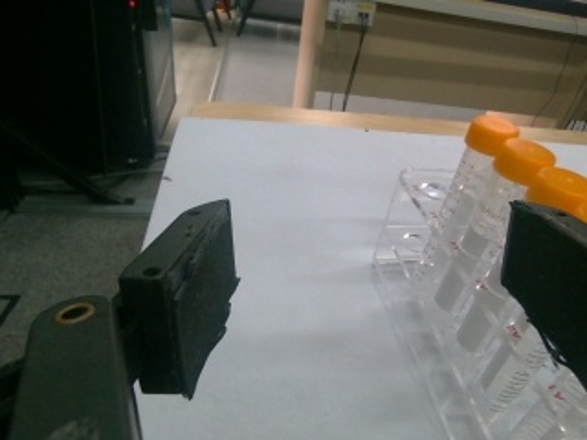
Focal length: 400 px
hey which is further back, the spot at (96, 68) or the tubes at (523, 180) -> The spot at (96, 68)
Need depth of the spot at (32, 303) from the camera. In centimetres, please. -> 106.9 centimetres
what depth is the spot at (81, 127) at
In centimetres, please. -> 134.3 centimetres
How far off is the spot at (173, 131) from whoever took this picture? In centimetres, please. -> 187.3 centimetres
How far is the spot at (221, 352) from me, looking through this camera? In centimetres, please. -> 20.3 centimetres
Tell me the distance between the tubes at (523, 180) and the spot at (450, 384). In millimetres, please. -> 114 millimetres
